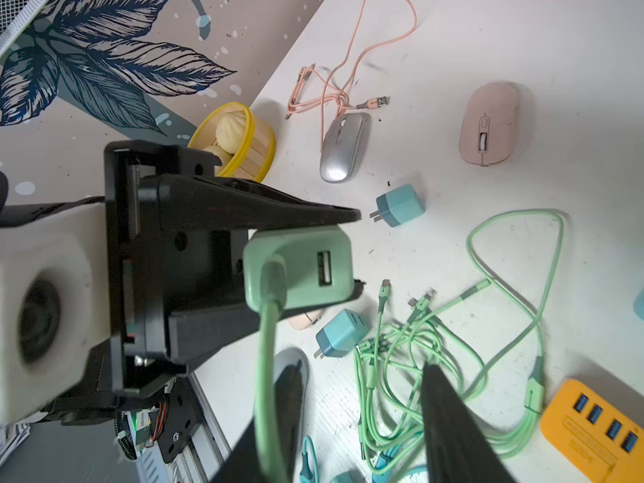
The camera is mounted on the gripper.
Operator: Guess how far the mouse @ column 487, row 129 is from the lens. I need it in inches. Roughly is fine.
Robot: 14 inches
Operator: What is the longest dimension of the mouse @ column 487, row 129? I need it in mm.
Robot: 98 millimetres
